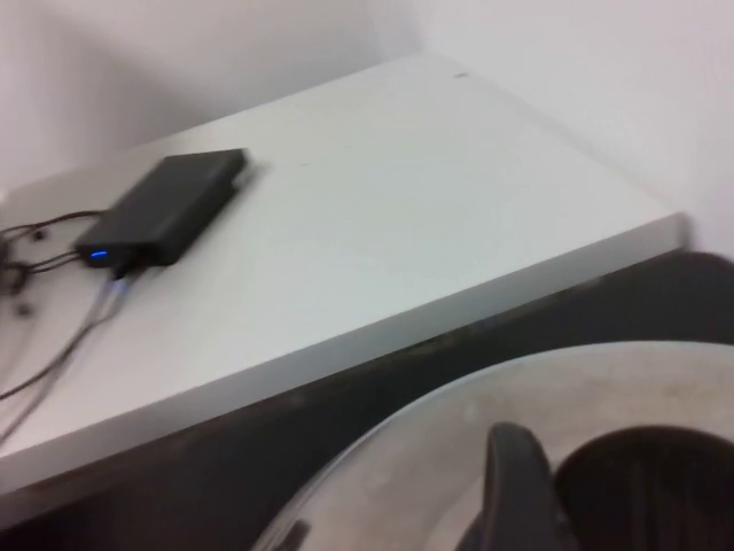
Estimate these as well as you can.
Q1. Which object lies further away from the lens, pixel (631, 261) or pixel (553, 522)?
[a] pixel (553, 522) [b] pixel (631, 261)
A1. b

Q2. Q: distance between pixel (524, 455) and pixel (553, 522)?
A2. 17 millimetres

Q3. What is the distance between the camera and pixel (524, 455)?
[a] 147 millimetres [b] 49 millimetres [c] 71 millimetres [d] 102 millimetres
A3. d

